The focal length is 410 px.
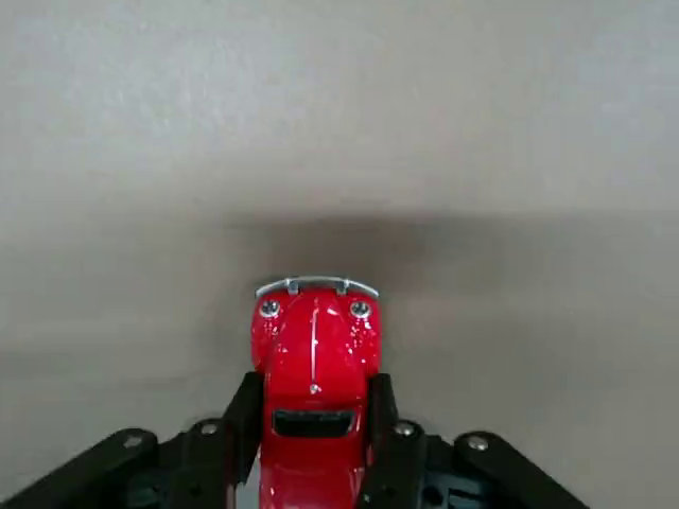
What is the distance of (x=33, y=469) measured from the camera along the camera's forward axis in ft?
0.59

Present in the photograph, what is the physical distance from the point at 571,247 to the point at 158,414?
0.617 ft

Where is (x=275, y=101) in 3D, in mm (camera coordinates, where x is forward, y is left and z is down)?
(151, 24, -59)

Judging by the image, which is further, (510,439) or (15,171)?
(510,439)

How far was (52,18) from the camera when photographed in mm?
143

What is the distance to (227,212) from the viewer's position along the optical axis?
0.523ft

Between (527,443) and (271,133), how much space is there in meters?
0.18

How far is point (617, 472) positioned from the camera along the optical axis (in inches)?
7.57

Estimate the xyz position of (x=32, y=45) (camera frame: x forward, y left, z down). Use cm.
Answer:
(14.4, 10.9, -7.6)

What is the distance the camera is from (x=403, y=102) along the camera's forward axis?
6.02 inches

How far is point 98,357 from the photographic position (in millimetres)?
171

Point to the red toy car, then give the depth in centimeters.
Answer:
(315, 366), 13.3 centimeters

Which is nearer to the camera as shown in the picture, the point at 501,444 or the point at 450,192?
the point at 501,444

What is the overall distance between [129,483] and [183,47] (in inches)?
5.45

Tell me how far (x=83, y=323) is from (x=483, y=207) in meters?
0.17

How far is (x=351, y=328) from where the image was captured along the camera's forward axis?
0.467 ft

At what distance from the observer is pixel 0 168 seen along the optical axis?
0.15m

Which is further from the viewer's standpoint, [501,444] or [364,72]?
[364,72]
